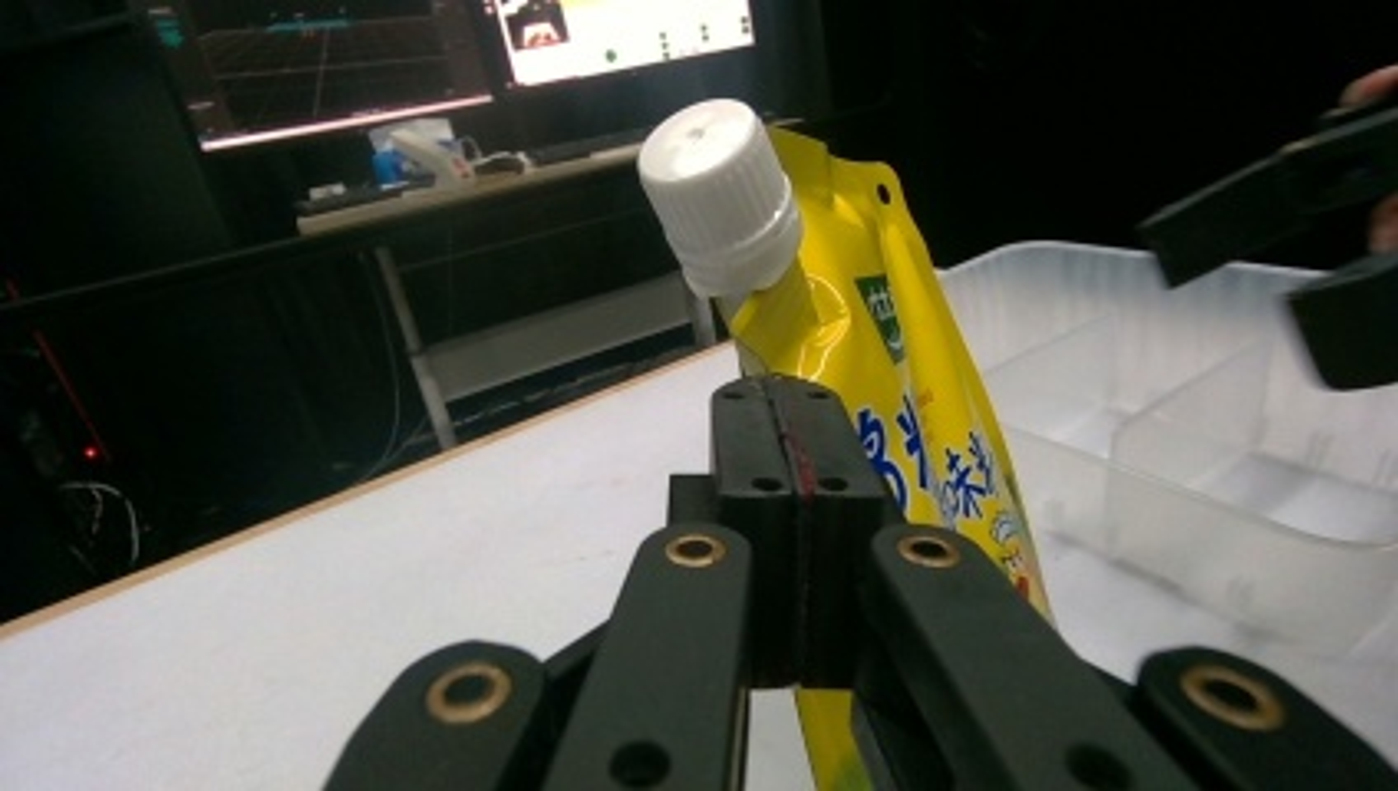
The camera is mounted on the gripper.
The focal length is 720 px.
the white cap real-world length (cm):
4
